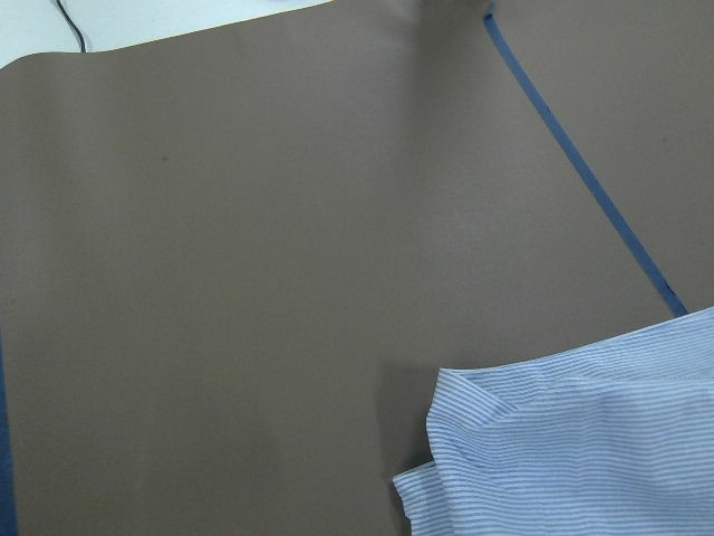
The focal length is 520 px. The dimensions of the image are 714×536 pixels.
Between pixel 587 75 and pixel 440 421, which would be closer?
pixel 440 421

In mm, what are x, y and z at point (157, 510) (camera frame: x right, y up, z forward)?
(-103, -123, 266)

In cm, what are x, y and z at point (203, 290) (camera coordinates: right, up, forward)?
(-9.5, -1.2, 31.9)

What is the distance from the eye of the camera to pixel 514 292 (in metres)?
0.328

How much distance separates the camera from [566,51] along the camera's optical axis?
1.378ft

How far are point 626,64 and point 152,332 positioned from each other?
1.343ft

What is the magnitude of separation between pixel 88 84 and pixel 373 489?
0.347m

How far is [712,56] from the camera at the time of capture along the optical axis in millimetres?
425

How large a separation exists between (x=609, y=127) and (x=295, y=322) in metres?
0.275

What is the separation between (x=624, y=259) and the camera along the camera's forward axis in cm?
34.0

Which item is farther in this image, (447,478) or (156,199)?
(156,199)

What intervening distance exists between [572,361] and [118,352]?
26.6 centimetres

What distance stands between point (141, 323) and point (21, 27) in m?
0.446

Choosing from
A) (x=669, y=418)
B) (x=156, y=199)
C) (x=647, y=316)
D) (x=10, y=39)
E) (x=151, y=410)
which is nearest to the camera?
(x=669, y=418)

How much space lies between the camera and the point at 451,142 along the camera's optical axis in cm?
37.6

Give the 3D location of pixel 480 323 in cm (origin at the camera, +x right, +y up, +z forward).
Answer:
(7.5, -3.2, 31.8)

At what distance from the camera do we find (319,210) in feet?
1.140

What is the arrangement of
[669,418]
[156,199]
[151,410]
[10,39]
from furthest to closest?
[10,39], [156,199], [151,410], [669,418]

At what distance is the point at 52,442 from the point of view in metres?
0.278

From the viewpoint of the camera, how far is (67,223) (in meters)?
0.335

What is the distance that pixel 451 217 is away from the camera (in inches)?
13.77

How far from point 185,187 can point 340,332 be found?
14.7cm

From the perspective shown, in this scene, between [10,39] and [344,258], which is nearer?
[344,258]
